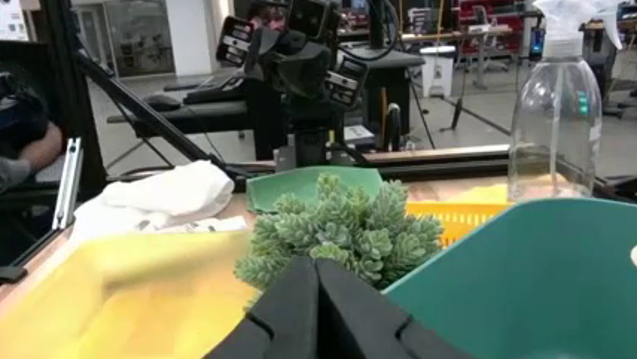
please estimate depth for point (478, 39)
5.174m

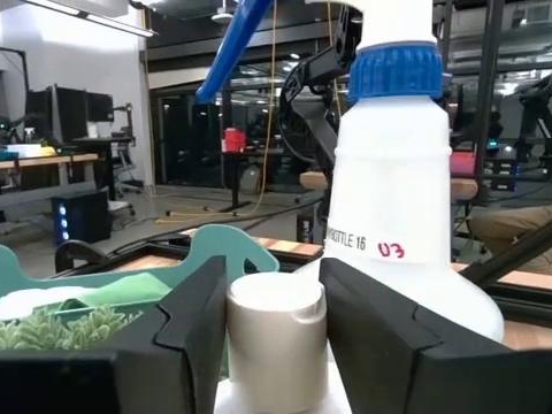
please estimate depth for point (220, 171)
5.373m

